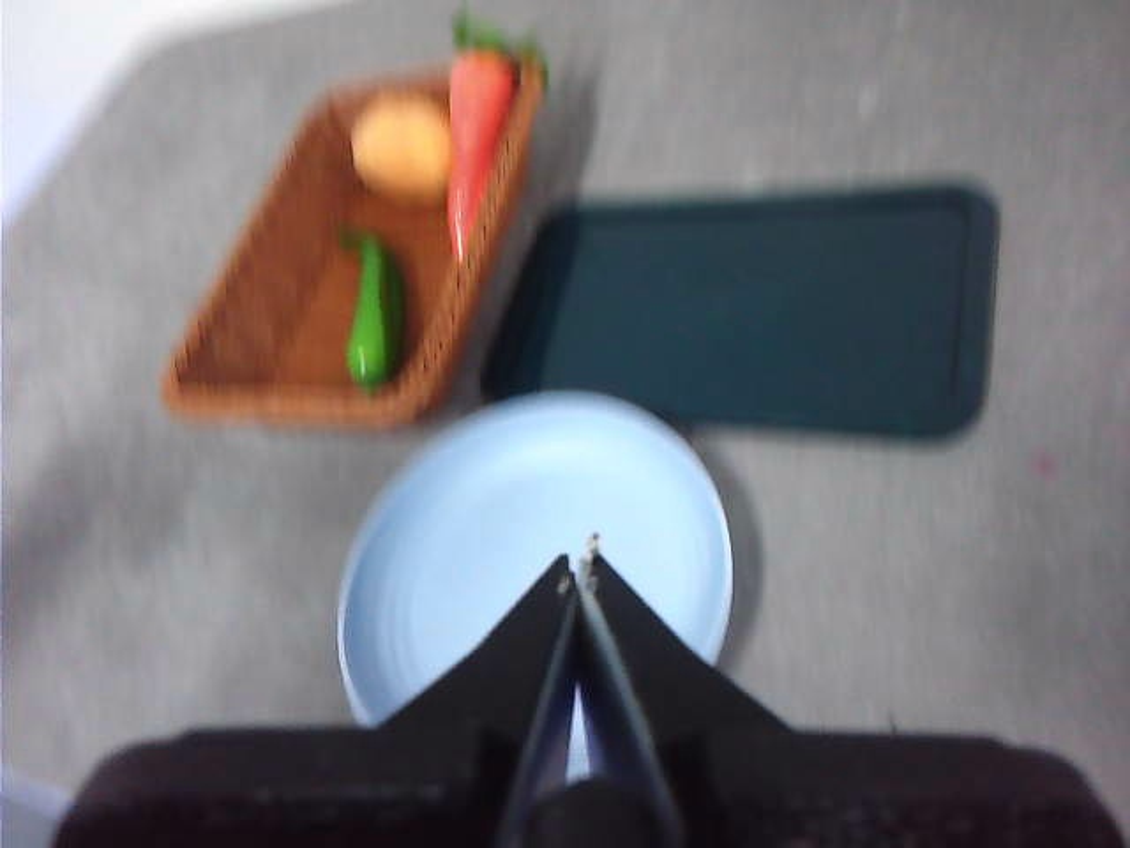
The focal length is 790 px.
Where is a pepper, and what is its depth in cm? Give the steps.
Pixel: (373, 317)
Edges: (354, 313), (403, 313)
Apparent size = 403 - 354 = 49 px
True size ≈ 3.1 cm
Distance from the camera = focal length · true size / apparent size = 790 · 3.1 / 49 = 50.0 cm
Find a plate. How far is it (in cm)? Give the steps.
Pixel: (532, 513)
Edges: (340, 579), (724, 511)
Apparent size = √((724 - 340)² + (579 - 511)²) = 390 px
True size ≈ 19.6 cm
Distance from the camera = focal length · true size / apparent size = 790 · 19.6 / 390 = 39.7 cm
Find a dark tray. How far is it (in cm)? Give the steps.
Pixel: (760, 310)
Edges: (517, 285), (993, 314)
Apparent size = √((993 - 517)² + (314 - 285)²) = 477 px
True size ≈ 26.6 cm
Distance from the camera = focal length · true size / apparent size = 790 · 26.6 / 477 = 44.1 cm
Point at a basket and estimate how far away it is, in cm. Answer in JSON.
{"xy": [267, 378], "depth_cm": 53.1}
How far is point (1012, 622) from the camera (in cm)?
32.0
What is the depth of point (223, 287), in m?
0.510
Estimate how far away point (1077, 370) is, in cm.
36.2
